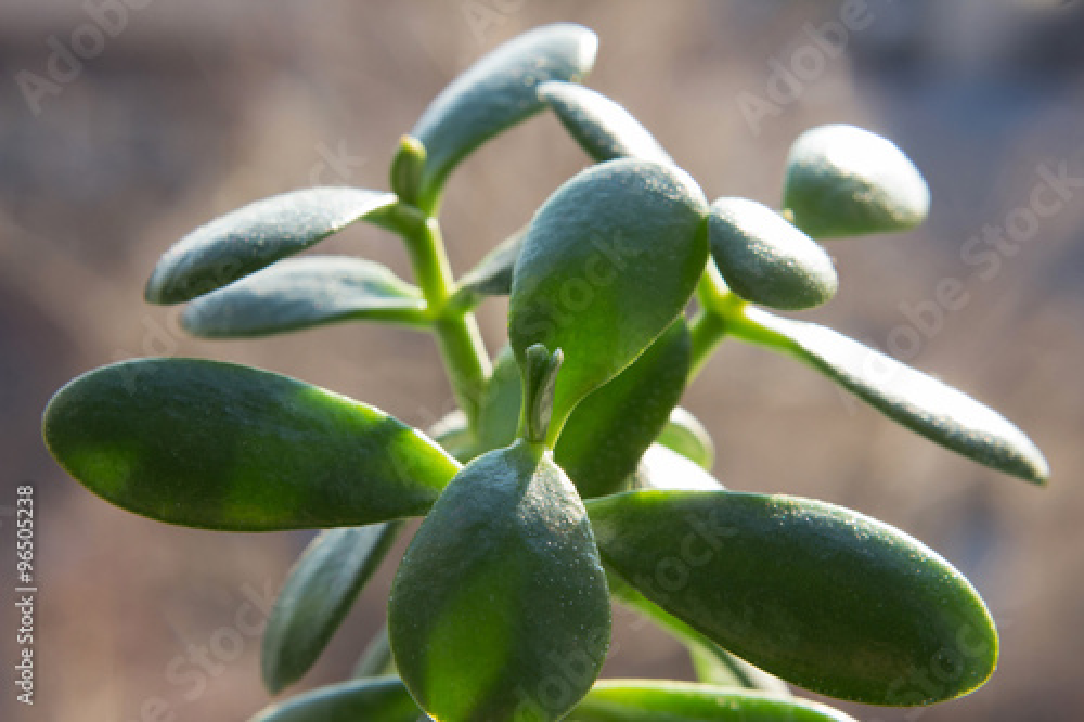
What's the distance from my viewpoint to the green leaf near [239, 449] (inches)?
5.4 inches

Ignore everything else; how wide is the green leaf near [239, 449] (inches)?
0.5 inches

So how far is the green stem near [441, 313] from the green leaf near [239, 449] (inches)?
1.7 inches

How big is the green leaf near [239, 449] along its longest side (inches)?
1.4 inches

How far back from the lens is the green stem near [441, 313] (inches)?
7.0 inches

